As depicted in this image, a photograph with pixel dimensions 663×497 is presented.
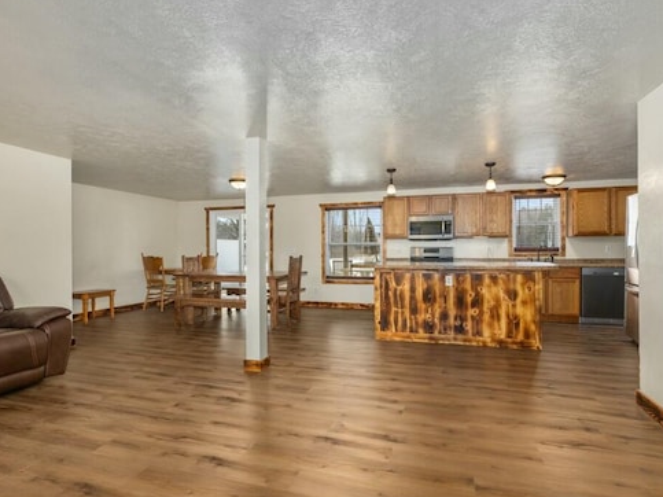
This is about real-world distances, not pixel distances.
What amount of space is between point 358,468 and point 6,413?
8.46 feet

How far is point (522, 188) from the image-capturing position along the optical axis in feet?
21.1

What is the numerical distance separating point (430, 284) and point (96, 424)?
3.57 meters

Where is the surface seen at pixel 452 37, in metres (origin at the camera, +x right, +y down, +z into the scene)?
(0.63, -1.10, 2.01)

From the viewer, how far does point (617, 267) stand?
5.53 metres

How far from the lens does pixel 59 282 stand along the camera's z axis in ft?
16.2

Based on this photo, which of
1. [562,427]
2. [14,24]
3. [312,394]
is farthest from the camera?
[312,394]

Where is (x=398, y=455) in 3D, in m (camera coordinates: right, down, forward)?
(0.38, 1.15, 2.13)

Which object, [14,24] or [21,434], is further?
[21,434]

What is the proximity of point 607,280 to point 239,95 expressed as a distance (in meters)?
5.72

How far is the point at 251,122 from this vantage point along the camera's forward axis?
11.3 feet

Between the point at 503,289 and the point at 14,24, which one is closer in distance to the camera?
the point at 14,24

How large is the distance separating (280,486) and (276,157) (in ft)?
12.1

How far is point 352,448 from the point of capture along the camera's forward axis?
2228 mm

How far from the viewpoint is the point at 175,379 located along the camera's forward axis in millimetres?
3503

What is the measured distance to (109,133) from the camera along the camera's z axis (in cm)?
383

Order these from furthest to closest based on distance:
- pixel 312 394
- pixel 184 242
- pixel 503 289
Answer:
pixel 184 242
pixel 503 289
pixel 312 394

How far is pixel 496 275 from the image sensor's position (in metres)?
4.51

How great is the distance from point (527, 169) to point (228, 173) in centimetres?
427

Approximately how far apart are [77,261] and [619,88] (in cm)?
747

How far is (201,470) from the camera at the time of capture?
2.04m

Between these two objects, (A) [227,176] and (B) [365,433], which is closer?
(B) [365,433]

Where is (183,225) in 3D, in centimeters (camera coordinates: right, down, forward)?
(-332, -50, 893)
